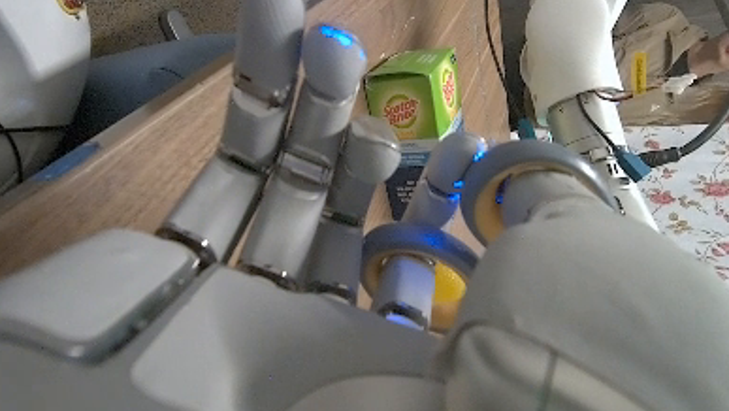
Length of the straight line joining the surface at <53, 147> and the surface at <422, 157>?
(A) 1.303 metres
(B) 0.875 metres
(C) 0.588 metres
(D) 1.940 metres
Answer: (C) 0.588 metres
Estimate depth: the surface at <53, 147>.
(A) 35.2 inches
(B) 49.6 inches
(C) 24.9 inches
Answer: (C) 24.9 inches
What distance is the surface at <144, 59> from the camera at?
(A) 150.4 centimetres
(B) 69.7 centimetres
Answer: (B) 69.7 centimetres
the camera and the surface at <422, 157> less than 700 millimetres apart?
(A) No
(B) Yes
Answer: (B) Yes
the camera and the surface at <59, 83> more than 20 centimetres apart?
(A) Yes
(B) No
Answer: (A) Yes
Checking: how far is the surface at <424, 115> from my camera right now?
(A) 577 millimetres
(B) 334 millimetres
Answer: (B) 334 millimetres
